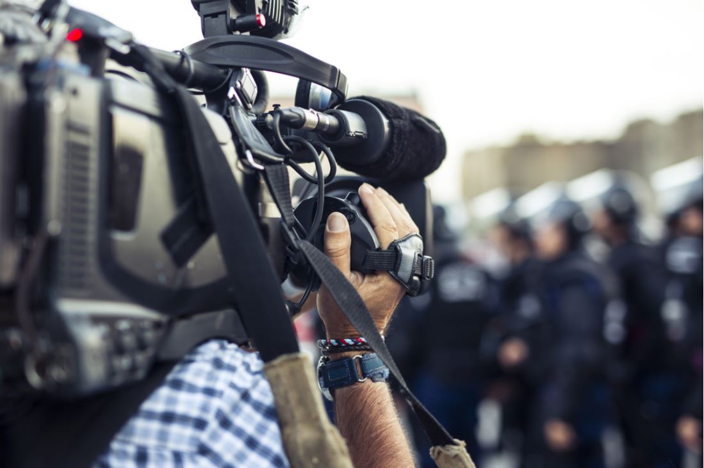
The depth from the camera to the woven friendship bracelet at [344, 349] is 107.5 cm.
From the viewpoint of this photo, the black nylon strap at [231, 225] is 87.4 cm away.
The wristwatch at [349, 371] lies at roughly 106.3 cm from the camera.
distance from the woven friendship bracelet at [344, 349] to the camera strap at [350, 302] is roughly 14.5 cm
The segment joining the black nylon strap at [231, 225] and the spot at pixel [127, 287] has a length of 10.0 cm.
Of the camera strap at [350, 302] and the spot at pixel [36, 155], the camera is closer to the spot at pixel [36, 155].
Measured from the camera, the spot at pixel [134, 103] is 83.2 cm away.
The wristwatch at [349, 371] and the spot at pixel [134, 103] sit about 36.0 cm from each other.
